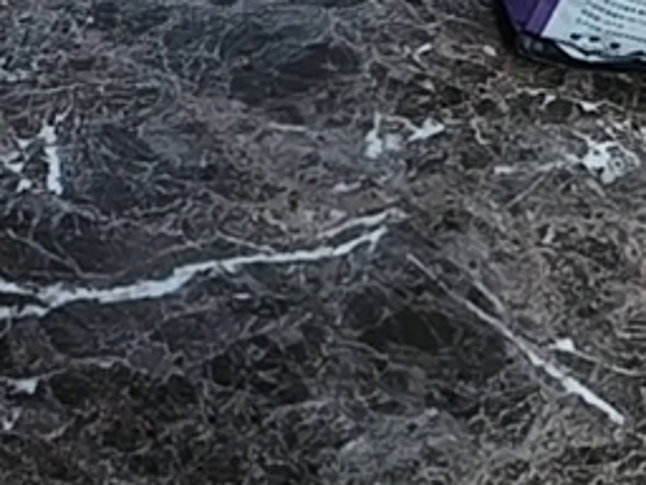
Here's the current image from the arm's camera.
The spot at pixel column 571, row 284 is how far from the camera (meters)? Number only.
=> 0.378
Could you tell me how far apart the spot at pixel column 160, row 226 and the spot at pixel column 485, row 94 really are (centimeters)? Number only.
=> 18.0
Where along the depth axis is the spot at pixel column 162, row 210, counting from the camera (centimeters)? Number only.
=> 36.8
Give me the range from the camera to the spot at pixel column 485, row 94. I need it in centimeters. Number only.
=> 43.3
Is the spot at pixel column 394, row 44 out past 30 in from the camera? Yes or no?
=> no
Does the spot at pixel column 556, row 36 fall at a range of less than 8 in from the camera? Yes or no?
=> no
